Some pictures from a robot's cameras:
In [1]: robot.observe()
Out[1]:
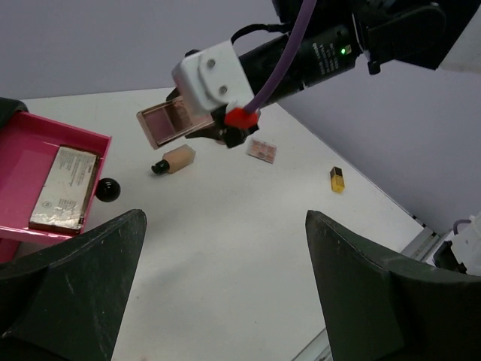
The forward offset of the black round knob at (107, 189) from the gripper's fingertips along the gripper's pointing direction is 13.6 centimeters.
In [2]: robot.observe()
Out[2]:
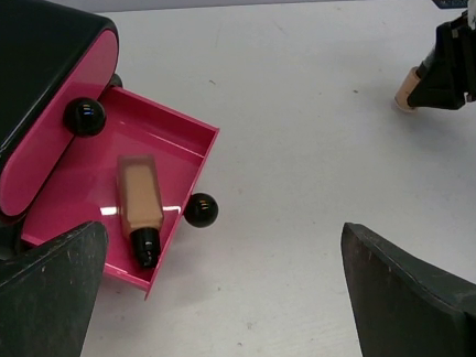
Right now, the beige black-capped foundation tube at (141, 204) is 21.4 centimeters from the gripper tips.
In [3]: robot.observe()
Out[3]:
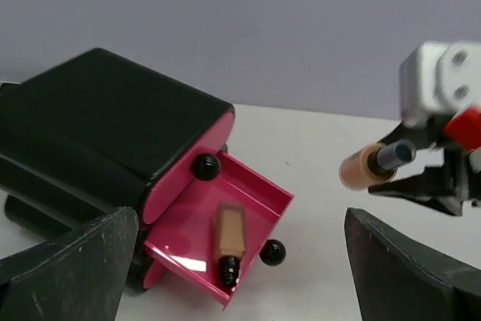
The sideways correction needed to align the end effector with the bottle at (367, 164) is 10.4 centimeters right.
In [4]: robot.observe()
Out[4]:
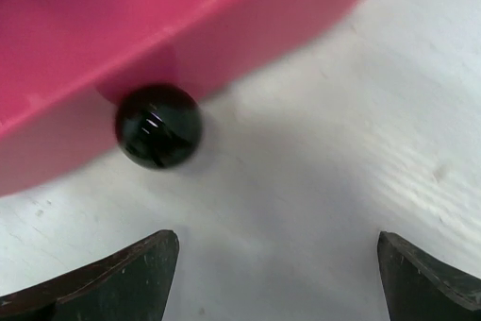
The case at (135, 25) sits 11.4 centimeters from the gripper's fingertips.
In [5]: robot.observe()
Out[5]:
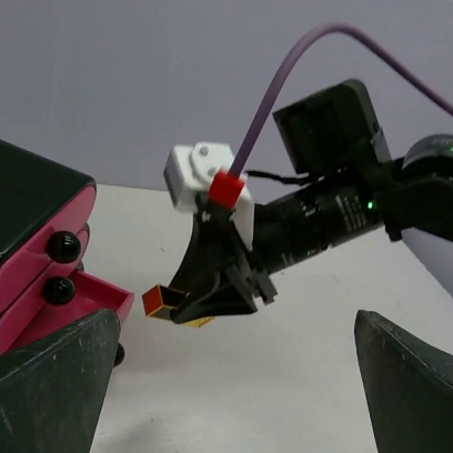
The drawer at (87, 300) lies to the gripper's left.
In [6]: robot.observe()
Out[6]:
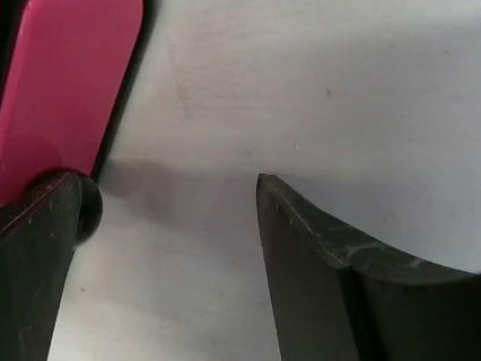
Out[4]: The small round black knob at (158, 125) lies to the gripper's left.
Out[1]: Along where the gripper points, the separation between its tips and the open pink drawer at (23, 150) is 17.7 centimeters.
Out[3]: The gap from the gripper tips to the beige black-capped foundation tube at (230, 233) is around 27.3 centimeters.
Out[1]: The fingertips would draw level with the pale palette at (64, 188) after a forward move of 13.3 centimeters.
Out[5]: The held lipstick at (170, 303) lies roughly 25.4 centimeters from the fingertips.
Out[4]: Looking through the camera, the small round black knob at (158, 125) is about 12.6 centimeters away.
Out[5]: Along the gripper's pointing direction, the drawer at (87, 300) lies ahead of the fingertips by 22.6 centimeters.
